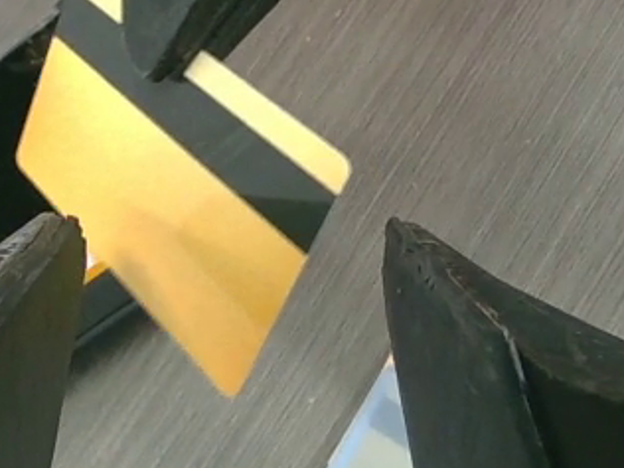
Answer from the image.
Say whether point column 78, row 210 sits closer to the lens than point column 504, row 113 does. Yes.
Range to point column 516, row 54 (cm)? About 36.3 centimeters.
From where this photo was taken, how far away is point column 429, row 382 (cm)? About 12.0 centimeters.
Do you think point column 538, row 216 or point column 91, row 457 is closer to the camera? Point column 538, row 216.
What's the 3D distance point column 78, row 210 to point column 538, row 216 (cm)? About 21.5 centimeters.
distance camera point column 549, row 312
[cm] About 10.1 centimeters.
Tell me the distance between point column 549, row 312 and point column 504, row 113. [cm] About 26.7 centimeters.
